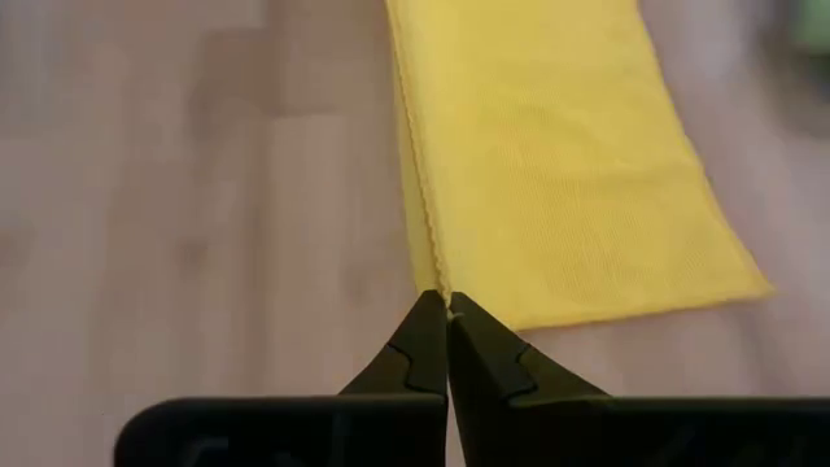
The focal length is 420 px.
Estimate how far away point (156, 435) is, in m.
0.035
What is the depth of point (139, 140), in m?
0.255
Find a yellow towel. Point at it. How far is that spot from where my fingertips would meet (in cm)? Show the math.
Where the fingertips would meet: at (457, 307), depth ≈ 10.9 cm
Yellow towel: at (568, 227), depth ≈ 23.8 cm
Forward = object depth - fingertip depth = 23.8 - 10.9 = 12.9 cm
Right of the fingertips ≈ 7.5 cm
Down from the fingertips ≈ -2.3 cm
Total distance = sqrt(forward^2 + right^2 + down^2) = sqrt(12.9^2 + 7.5^2 + (-2.3)^2) = 15.1 cm
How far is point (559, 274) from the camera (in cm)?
23.1
